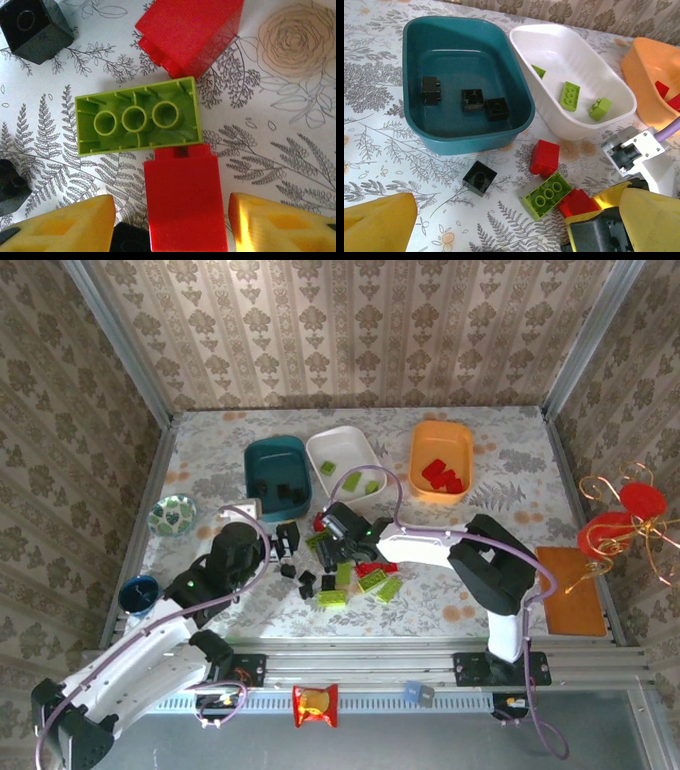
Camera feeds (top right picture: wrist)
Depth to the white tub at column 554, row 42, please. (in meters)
0.45 m.
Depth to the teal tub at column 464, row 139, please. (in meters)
0.23 m.
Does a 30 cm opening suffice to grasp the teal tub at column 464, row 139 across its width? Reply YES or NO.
YES.
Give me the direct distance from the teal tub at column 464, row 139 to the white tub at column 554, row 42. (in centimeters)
33 cm.
